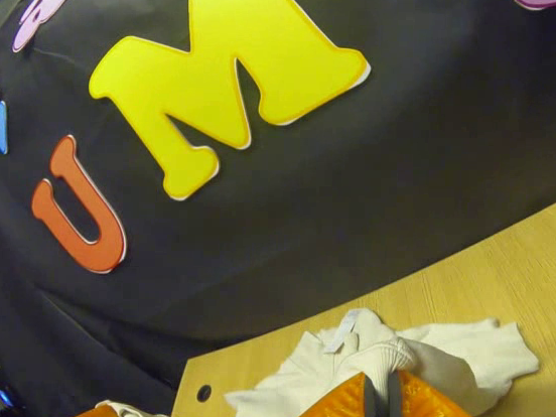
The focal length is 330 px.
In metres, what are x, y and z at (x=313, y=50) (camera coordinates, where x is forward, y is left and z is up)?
(0.358, -0.028, 0.222)

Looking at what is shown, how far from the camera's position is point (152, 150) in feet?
1.618

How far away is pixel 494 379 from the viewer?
0.849 feet

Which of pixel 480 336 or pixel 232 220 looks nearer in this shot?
pixel 480 336

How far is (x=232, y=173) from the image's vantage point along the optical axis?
0.481m

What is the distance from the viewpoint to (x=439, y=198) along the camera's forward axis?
0.429 m

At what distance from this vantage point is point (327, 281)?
56.0 cm

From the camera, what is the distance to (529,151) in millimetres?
355

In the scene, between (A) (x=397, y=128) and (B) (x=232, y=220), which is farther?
(B) (x=232, y=220)

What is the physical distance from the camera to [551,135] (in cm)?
33.1

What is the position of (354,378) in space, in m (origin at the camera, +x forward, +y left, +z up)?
(0.120, -0.028, -0.083)

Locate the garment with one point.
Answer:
(471, 358)

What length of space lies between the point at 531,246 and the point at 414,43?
38.8cm

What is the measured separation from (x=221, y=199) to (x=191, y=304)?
31.3 centimetres

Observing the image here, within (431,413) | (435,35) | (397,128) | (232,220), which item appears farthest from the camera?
(232,220)

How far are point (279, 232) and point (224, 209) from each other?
100 mm

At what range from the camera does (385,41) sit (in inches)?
13.01

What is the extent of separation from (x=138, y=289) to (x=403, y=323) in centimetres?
56.4
